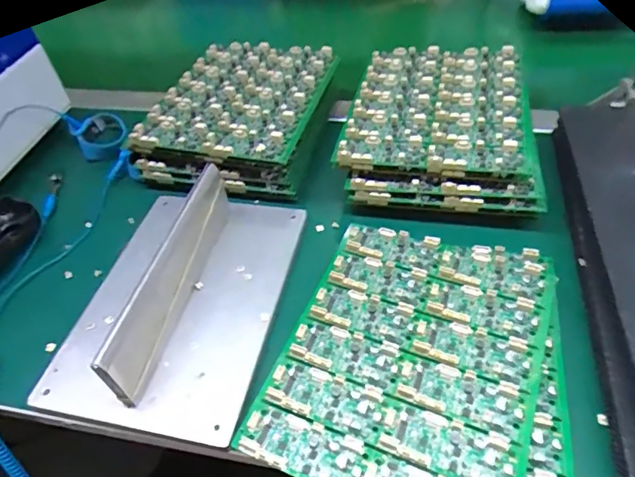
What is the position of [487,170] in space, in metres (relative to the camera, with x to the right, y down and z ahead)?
(0.128, -0.051, 0.356)

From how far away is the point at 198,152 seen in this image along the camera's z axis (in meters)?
0.415

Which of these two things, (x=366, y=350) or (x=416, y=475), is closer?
(x=416, y=475)

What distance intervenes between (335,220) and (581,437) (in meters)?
0.231

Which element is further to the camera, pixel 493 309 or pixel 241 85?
pixel 241 85

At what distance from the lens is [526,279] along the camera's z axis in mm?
328

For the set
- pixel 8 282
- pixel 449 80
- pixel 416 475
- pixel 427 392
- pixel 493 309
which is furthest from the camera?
pixel 449 80

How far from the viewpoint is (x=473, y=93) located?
41.9 cm

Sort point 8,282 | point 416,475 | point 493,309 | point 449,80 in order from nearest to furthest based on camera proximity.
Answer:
1. point 416,475
2. point 493,309
3. point 8,282
4. point 449,80

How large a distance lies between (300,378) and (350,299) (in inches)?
2.64

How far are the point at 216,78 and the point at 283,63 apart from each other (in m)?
0.071

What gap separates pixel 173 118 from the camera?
16.94 inches

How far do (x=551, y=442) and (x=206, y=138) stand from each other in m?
0.336

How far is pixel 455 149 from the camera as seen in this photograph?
1.220ft

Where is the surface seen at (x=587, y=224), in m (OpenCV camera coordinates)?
(0.193, -0.010, 0.339)

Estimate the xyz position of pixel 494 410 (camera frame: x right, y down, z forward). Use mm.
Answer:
(102, 99, 273)

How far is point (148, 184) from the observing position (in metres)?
0.448

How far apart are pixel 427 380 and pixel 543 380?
70 millimetres

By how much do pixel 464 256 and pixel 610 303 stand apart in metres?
0.096

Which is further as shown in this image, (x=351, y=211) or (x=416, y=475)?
(x=351, y=211)

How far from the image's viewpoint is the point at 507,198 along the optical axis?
0.365m

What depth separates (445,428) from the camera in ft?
0.882

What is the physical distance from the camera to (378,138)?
0.393 meters
